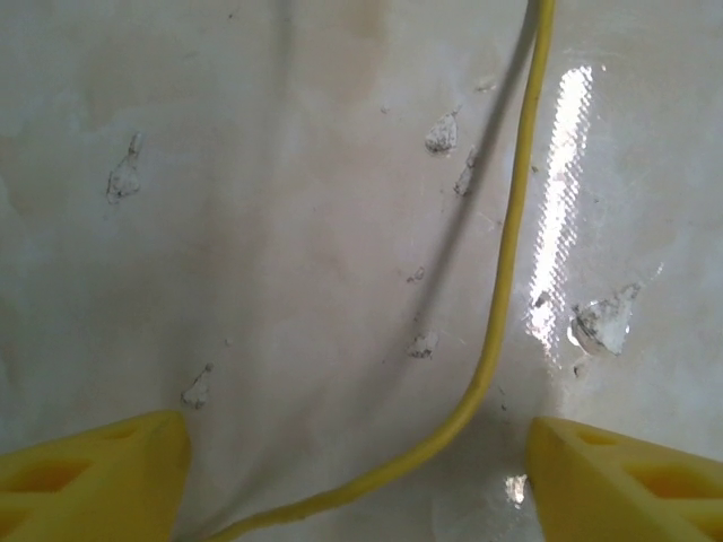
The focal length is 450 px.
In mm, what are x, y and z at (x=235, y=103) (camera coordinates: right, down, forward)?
(-26, -38, 98)

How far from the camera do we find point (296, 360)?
103mm

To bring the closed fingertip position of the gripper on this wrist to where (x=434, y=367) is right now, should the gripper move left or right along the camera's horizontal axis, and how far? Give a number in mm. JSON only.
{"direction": "right", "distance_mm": 18}

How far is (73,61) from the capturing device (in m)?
0.10

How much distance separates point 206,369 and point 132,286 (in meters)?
0.03

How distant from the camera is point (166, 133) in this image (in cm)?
9.9

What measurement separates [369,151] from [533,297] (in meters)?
0.05

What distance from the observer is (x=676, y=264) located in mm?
100

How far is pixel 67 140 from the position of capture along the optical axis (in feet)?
0.33

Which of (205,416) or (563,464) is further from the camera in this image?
(205,416)

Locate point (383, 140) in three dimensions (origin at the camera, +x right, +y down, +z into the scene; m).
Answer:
(0.007, -0.030, 0.099)

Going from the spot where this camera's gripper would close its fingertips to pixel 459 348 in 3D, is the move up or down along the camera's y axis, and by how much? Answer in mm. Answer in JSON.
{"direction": "up", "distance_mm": 17}

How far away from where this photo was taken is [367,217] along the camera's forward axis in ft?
0.33

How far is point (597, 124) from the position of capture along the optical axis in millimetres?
98

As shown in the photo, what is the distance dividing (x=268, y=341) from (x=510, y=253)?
5.9 centimetres

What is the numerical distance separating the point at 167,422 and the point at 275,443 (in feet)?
0.09

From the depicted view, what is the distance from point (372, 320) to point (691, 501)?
0.06 metres

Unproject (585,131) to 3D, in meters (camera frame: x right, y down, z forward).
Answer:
(0.052, -0.032, 0.098)

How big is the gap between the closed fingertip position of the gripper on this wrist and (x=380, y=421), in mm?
12

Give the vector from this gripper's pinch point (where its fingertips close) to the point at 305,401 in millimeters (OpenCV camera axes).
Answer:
(-12, -4, 11)

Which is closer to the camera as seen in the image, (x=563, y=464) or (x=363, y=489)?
(x=563, y=464)

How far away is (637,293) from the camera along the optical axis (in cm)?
10.1

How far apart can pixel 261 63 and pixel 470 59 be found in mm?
46

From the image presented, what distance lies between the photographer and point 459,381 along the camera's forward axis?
10.3 cm
